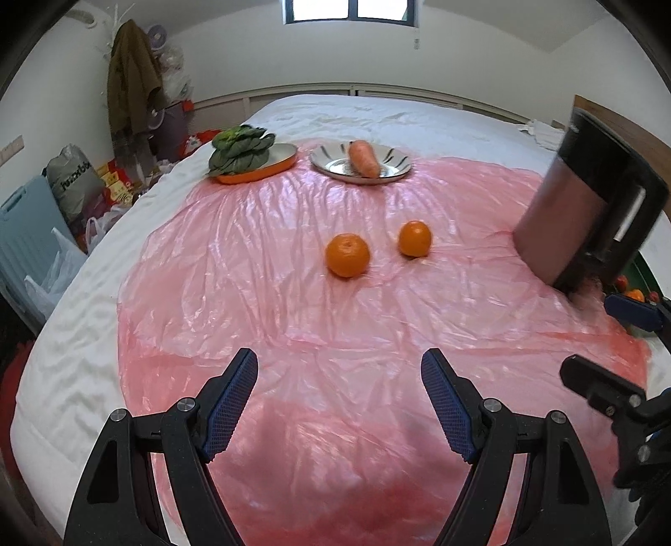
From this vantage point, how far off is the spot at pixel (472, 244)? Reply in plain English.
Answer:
0.281 metres, roughly.
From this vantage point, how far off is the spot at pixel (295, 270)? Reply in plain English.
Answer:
0.250 metres, roughly.
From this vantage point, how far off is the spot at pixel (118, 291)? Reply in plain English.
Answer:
0.218 metres, roughly.
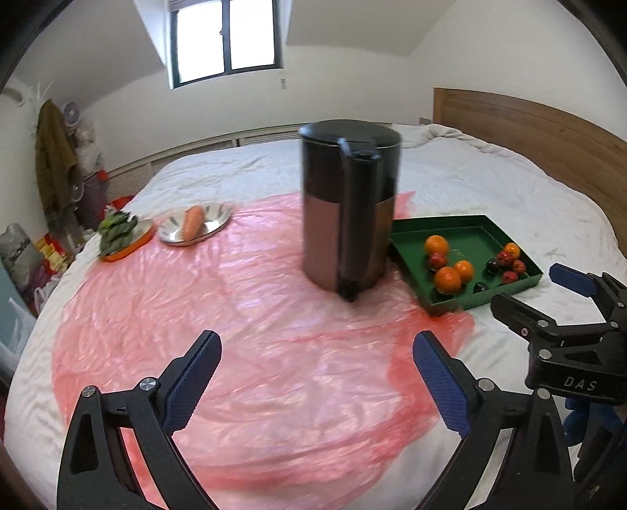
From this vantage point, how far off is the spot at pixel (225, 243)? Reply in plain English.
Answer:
0.451 metres, roughly.
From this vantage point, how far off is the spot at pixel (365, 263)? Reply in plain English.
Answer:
0.259 metres, roughly.
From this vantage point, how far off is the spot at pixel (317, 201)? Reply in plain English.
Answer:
0.287 metres, roughly.
